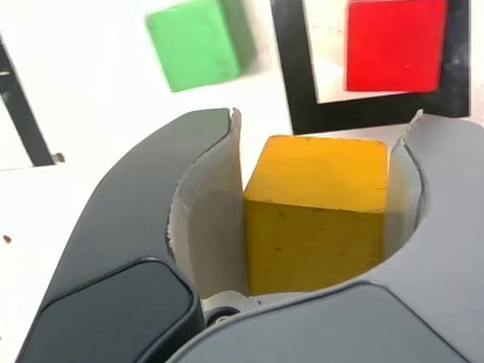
From this vantage point, how far off is the green cube near <201, 36>?
[1] 10.4 centimeters [2] 21.6 centimeters [3] 5.0 centimeters
-> 2
Say the depth of the yellow cube near <332, 223>.
[1] 22.6 centimeters [2] 11.4 centimeters
-> 2
How wide is the green cube near <201, 36>, for grasping purposes?
[1] 4.8 centimeters [2] 28.2 centimeters [3] 15.7 centimeters [4] 8.7 centimeters
-> 1
